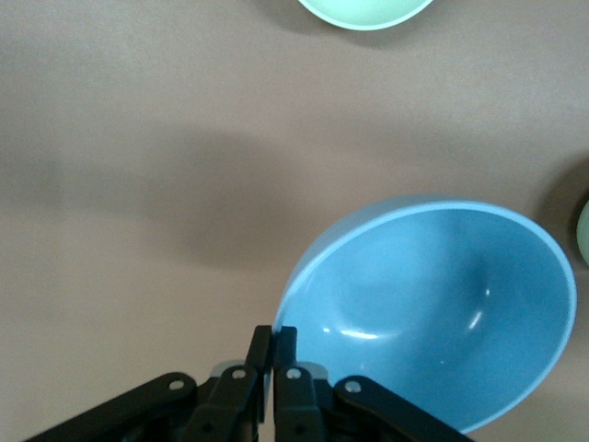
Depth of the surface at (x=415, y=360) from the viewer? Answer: ~20.4 centimetres.
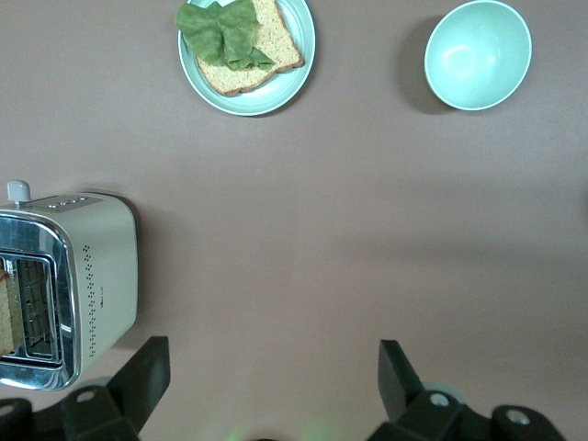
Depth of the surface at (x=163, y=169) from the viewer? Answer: ~58.4 centimetres.
